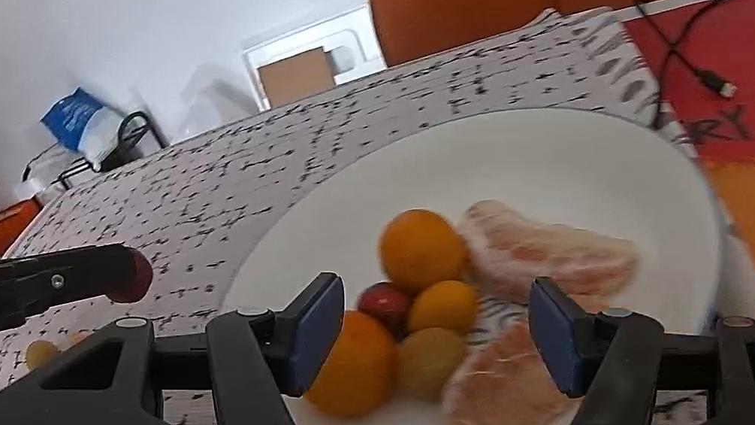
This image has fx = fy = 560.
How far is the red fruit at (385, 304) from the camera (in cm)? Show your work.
Physical size ≈ 1.9 cm
Endpoints: (364, 290), (406, 318)
Apparent size = sqrt((406 - 364)^2 + (318 - 290)^2) = 50 px
Distance = focal length * physical size / apparent size = 560 * 1.9 / 50 = 21.3 cm
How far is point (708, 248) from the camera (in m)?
0.15
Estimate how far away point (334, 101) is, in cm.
46.5
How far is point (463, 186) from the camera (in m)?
0.27
